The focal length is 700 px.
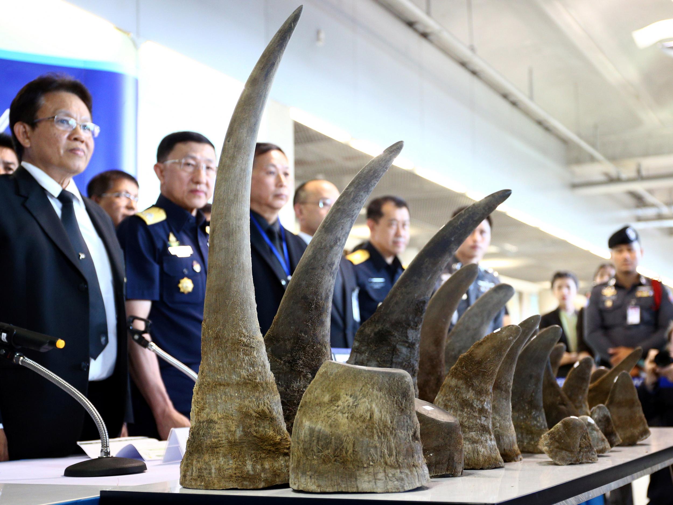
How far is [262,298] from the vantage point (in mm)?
2238

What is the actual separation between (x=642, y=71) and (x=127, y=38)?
622 cm

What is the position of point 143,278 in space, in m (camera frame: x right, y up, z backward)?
(-0.62, -0.08, -2.24)

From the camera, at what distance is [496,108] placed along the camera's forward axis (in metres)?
8.12

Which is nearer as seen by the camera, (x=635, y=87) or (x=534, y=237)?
(x=635, y=87)

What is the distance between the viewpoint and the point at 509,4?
6160 millimetres

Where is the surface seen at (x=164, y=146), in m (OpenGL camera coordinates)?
(-0.62, 0.38, -2.53)

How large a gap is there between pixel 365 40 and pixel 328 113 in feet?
3.01

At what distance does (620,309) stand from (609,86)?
484 cm

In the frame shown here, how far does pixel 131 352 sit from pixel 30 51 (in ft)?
4.91

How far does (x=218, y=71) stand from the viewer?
4.03 meters

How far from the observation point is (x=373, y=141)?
555 cm

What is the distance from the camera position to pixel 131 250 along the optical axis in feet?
7.44

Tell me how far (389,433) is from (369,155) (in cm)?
521

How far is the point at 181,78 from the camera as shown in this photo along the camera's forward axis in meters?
3.74

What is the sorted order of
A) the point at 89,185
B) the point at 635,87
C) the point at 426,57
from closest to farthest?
the point at 89,185 < the point at 426,57 < the point at 635,87

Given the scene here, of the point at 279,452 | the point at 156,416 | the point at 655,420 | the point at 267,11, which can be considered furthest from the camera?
the point at 267,11

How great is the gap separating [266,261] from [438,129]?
183 inches

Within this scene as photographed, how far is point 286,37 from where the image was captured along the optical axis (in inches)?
34.3

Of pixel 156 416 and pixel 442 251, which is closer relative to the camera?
pixel 442 251

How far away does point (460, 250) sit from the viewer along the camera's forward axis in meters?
3.68

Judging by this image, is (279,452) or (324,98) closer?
(279,452)

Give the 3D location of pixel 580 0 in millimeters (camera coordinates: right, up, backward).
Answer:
(2090, 2153, -5988)
